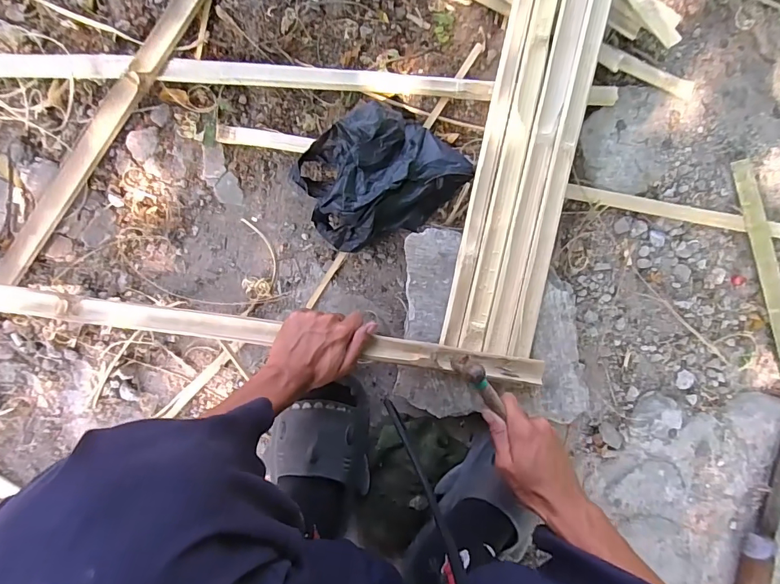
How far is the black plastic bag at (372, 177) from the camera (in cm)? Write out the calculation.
Opposite edges: (319, 234), (428, 130)
Actual size: about 20.8 cm
Size in the image = sqrt((428 - 319)^2 + (234 - 130)^2) = 151 px
Focal length: about 430 px
Depth = focal length * actual size / size in the image = 430 * 20.8 / 151 = 59.2 cm
